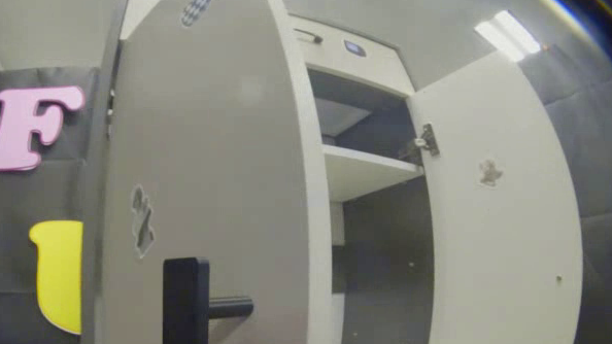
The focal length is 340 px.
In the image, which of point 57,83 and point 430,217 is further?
point 57,83

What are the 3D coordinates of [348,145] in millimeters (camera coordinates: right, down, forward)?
(22, -15, 167)

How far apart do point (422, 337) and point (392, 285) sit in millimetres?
28

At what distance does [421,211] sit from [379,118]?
0.050 m

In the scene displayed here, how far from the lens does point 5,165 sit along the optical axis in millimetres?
137

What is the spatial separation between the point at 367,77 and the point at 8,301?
0.214m

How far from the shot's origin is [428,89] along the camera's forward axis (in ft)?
0.394

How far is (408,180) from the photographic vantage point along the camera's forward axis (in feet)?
0.417

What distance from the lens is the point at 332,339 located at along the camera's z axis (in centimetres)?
13.7

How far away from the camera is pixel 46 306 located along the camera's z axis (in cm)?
11.7

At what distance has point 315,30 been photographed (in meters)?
0.124

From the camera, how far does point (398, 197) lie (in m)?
0.131

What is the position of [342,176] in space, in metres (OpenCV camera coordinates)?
(0.014, 0.001, 0.123)

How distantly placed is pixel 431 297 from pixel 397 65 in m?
0.103

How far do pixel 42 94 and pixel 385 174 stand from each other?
211 mm

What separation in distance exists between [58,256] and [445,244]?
0.181 m

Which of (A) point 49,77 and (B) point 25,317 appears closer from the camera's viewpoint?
(B) point 25,317

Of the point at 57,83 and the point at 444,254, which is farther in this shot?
the point at 57,83

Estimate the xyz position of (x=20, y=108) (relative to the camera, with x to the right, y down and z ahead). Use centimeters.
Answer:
(-17.4, -6.3, 15.5)

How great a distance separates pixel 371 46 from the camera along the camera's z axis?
13.5 centimetres

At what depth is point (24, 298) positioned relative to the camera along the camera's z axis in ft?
0.374
